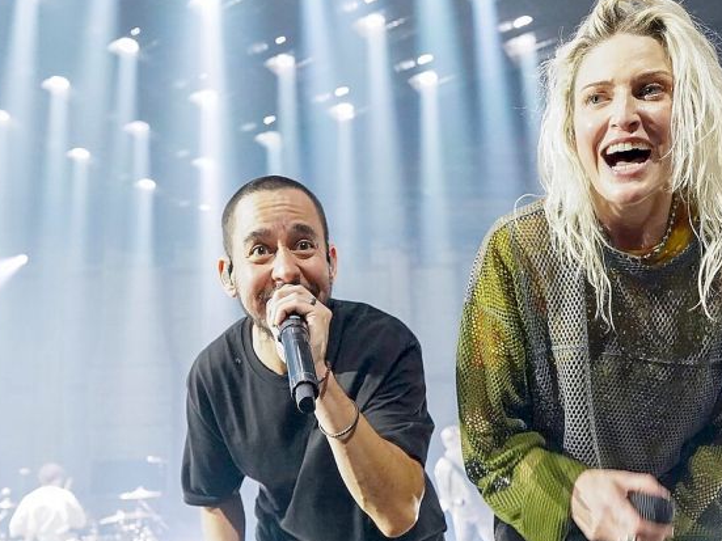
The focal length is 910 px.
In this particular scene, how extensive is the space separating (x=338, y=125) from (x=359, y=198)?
678 mm

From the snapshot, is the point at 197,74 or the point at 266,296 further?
the point at 197,74

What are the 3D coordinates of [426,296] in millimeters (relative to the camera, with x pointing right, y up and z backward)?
(594, -237, -8160)

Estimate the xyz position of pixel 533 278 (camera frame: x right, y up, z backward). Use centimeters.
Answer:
(23, -1, -118)

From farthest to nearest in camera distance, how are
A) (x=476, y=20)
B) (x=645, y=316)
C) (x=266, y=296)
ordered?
1. (x=476, y=20)
2. (x=266, y=296)
3. (x=645, y=316)

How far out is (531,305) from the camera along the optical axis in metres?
1.17

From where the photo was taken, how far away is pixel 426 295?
816cm

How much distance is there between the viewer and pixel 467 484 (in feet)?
19.6

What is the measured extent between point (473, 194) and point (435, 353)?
1.54 meters

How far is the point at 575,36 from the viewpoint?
1263mm

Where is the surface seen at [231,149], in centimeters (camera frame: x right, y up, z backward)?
(-113, 106, -815)

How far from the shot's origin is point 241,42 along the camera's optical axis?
7.65 metres

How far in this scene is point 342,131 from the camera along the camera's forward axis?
8.24 m

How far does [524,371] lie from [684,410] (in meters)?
0.23

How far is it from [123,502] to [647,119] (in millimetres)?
6832

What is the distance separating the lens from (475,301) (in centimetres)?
123

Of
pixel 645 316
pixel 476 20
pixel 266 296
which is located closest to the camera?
pixel 645 316

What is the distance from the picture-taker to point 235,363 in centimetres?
160

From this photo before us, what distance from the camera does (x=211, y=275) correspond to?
8.50 meters

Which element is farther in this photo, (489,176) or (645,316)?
(489,176)

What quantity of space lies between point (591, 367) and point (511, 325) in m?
0.12

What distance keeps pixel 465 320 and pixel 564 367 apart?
156mm

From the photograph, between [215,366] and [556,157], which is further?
[215,366]
